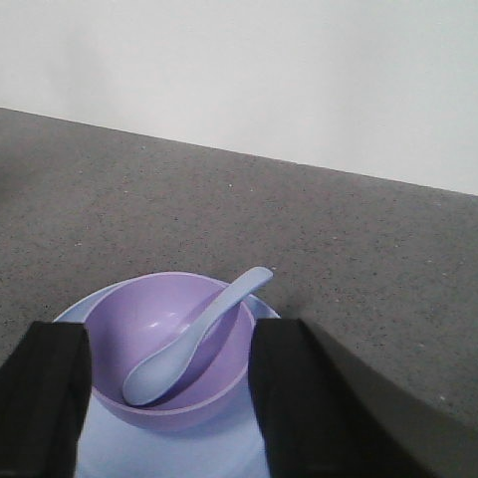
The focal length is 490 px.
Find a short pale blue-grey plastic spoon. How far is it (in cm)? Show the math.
Location: (160, 370)
Edges: (125, 400), (272, 273)
Size in pixels = sqrt((272 - 125)^2 + (400 - 273)^2) = 194 px
Actual size ≈ 14.9 cm
Distance = focal length * actual size / size in pixels = 490 * 14.9 / 194 = 37.6 cm
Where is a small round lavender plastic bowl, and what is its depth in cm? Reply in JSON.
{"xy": [144, 313], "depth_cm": 42.3}
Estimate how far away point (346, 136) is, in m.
0.616
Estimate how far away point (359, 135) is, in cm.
60.6
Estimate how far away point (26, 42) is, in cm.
84.2
